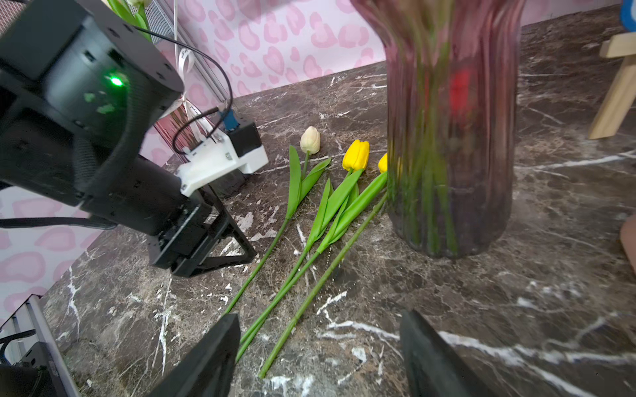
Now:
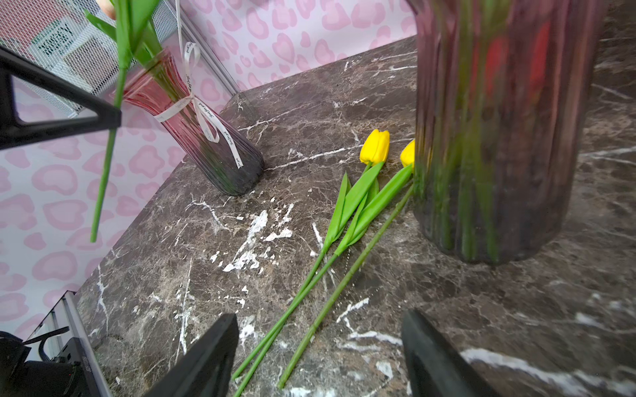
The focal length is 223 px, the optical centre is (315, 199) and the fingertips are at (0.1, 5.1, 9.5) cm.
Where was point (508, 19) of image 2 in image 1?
[450, 56]
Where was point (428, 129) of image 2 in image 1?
[396, 141]
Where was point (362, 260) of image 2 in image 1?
[341, 257]
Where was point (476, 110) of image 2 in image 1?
[431, 127]
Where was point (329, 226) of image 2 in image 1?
[312, 226]
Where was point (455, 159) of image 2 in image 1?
[419, 168]
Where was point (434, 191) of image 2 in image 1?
[403, 195]
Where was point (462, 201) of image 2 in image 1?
[425, 204]
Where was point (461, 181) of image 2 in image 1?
[424, 186]
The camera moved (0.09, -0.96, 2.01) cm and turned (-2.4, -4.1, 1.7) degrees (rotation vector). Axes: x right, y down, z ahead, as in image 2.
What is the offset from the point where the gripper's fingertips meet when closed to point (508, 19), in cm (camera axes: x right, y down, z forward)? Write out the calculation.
Match in image 1: (450, 56)
Lens distortion: small
With the camera's turn undone = (450, 56) rotated by (2.4, 4.1, -1.7) degrees = (472, 30)
Shift in x = 472 - 508 = -36 px
Pixels from centre = 472 - 315 = 157 px
Depth = (focal length · move right - pixels from centre · move ahead) / shift = (223 · 0.09 - 157 · 2.01) / (-36) = (20.07 - 315.57) / (-36) = -295.5 / (-36) = 8.2 cm
Right of the camera ≈ 7.2 cm
Down from the camera ≈ -6.2 cm
From the fingertips = (right, down, depth) - fingertips = (7.2, -6.2, 8.2) - (0.1, 5.1, 9.5) = (7.1, -11.3, -1.3) cm
Between the fingers? no
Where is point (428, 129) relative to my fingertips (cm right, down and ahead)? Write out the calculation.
Match in image 1: (396, 141)
Lens distortion: small
With the camera's turn undone = (396, 141) rotated by (2.4, 4.1, -1.7) degrees = (414, 126)
Shift in x = 414 - 428 = -14 px
Pixels from centre = 414 - 315 = 99 px
Depth = (focal length · move right - pixels from centre · move ahead) / shift = (223 · 0.09 - 99 · 2.01) / (-14) = (20.07 - 198.99) / (-14) = -178.92 / (-14) = 12.8 cm
Right of the camera ≈ 6.5 cm
Down from the camera ≈ -3.7 cm
From the fingertips = (right, down, depth) - fingertips = (6.5, -3.7, 12.8) - (0.1, 5.1, 9.5) = (6.4, -8.8, 3.3) cm
Between the fingers? no
